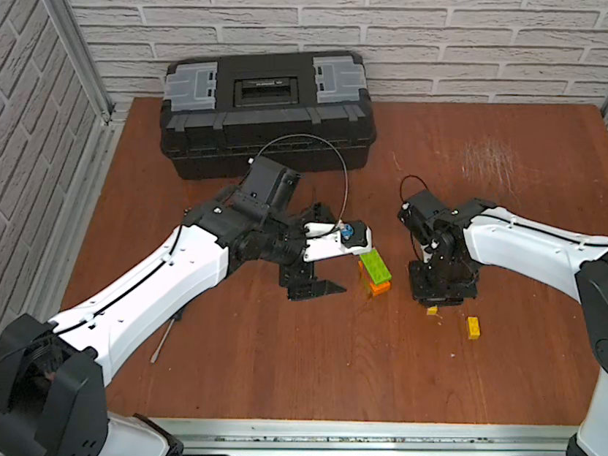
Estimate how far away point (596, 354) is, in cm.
53.1
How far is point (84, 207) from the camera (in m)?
1.08
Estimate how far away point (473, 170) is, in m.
1.13
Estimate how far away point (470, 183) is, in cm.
110.4
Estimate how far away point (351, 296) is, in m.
0.94
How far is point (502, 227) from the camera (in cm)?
63.8
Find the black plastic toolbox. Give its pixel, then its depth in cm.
(289, 111), 98.3 cm
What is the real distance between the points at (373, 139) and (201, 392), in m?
0.54
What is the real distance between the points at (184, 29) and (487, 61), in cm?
65.9
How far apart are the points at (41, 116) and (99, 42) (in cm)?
21.5
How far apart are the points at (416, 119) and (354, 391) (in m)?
0.62
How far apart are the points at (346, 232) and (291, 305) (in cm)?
31.7
